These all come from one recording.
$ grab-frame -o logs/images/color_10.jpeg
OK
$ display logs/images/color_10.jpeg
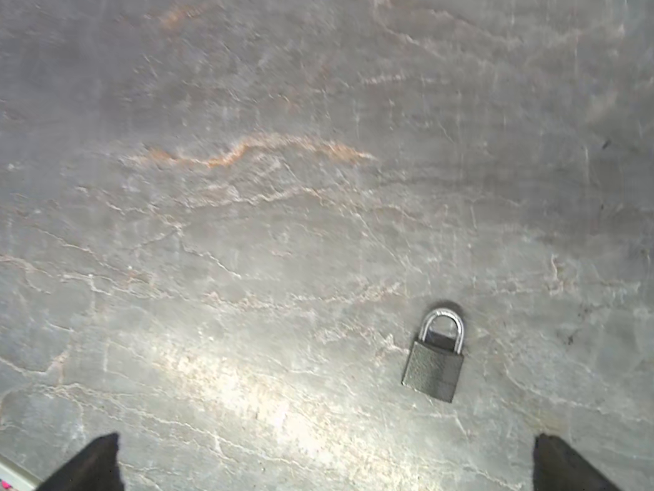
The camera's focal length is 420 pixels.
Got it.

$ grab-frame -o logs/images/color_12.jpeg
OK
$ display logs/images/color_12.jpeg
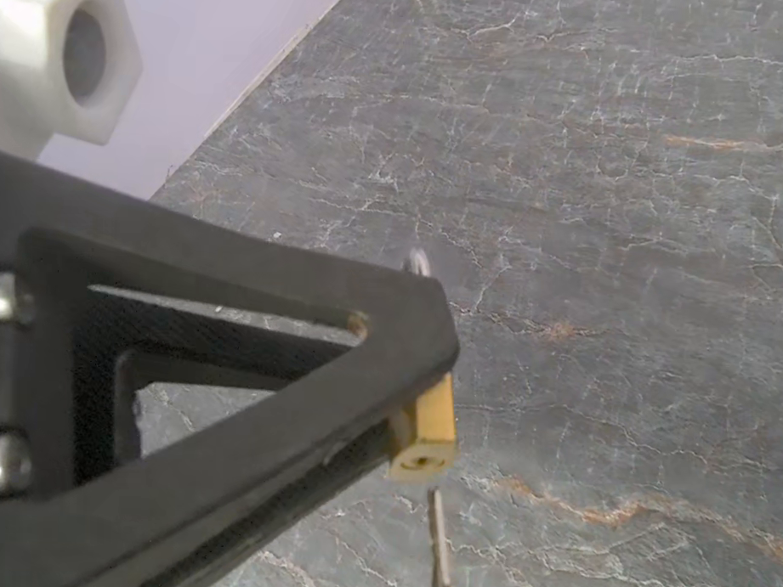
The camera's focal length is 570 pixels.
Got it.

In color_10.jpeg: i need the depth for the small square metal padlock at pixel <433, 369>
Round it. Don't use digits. Twenty-six centimetres.
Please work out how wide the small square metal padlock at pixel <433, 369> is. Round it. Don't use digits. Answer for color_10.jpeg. Three centimetres.
